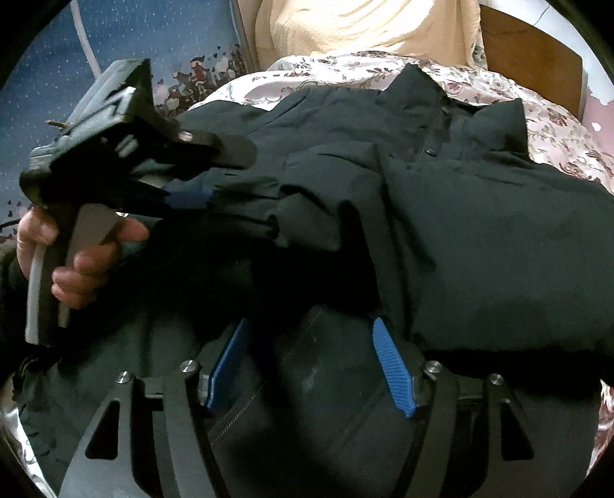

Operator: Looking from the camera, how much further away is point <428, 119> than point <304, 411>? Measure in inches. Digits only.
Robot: 5.7
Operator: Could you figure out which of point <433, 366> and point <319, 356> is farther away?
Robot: point <319, 356>
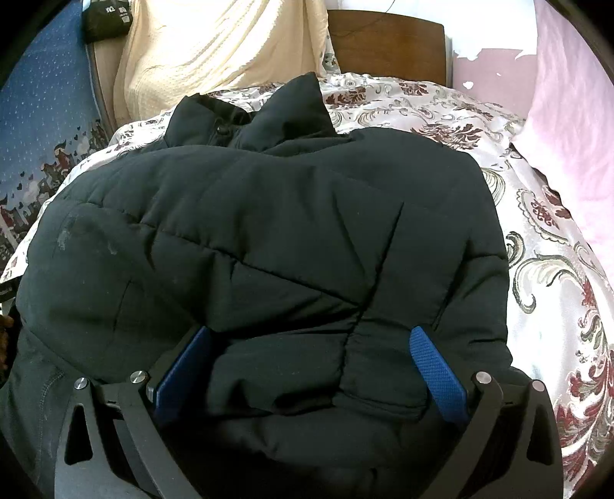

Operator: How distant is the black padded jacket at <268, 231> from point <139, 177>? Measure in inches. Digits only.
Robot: 3.8
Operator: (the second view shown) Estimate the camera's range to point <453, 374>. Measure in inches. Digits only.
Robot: 2.6
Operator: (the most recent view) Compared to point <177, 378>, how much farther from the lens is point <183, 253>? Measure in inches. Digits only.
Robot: 1.3
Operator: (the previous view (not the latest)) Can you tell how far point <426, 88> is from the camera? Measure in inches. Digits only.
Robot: 9.8
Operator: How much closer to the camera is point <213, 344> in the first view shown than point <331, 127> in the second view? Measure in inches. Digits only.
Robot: 5.5
